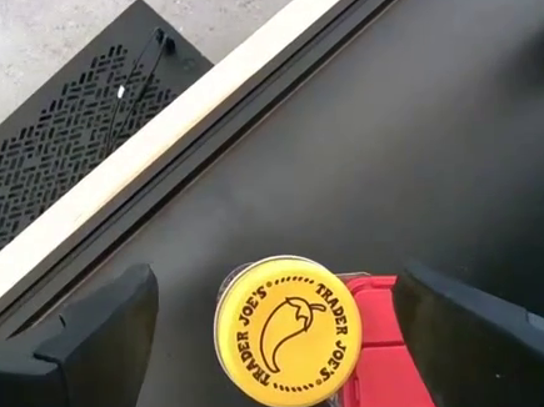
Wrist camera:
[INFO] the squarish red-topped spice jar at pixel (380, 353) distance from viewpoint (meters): 0.160
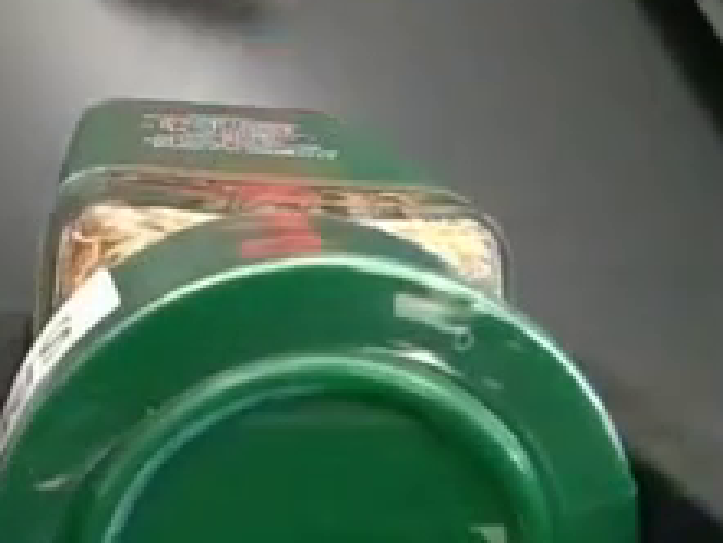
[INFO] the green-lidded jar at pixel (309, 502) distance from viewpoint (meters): 0.071
